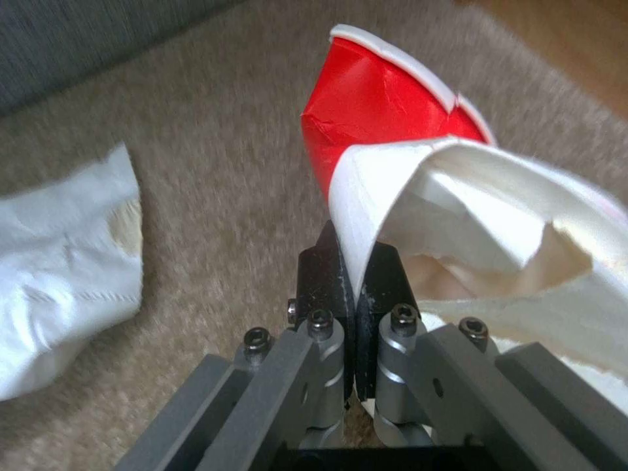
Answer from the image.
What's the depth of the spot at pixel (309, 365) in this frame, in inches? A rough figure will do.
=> 3
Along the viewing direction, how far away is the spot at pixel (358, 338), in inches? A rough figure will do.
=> 4
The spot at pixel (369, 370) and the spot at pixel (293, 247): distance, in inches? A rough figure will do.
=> 3
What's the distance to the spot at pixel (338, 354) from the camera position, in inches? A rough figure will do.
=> 3
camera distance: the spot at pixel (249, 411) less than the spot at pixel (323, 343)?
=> Yes
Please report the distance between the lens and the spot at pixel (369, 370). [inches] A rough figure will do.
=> 4
